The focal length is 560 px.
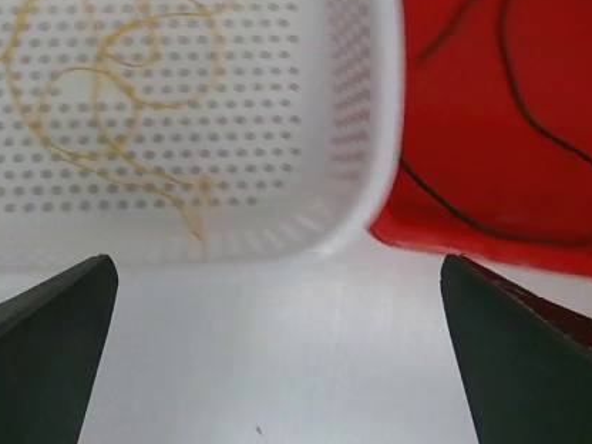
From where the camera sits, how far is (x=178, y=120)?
0.359 metres

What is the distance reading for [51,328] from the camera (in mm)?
110

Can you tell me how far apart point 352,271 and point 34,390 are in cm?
28.7

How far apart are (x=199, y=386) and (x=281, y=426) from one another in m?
0.060

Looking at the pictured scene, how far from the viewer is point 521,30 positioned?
15.07 inches

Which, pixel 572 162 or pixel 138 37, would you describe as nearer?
pixel 138 37

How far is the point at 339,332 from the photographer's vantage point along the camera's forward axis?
37.7 cm

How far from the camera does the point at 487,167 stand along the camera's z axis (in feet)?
1.245

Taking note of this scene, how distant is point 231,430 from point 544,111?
30.2 centimetres

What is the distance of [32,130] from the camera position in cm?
35.1

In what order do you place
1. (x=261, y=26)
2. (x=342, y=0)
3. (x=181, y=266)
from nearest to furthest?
1. (x=181, y=266)
2. (x=342, y=0)
3. (x=261, y=26)

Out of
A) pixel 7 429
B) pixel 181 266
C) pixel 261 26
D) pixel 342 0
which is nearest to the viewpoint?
pixel 7 429

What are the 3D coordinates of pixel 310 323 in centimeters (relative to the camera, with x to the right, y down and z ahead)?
(1.0, 6.7, 37.5)

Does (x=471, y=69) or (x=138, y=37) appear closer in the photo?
(x=138, y=37)

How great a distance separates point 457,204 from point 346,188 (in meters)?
0.100

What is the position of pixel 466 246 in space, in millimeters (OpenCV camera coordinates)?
(94, 14, 311)

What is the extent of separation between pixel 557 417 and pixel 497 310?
0.027 meters

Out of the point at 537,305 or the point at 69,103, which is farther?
the point at 69,103

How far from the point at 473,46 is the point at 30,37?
0.965ft

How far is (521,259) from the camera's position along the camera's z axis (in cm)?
31.4

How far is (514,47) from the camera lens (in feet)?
1.256

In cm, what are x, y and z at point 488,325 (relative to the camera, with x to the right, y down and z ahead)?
(4.1, 2.2, 11.9)

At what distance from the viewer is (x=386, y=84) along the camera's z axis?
0.290 meters
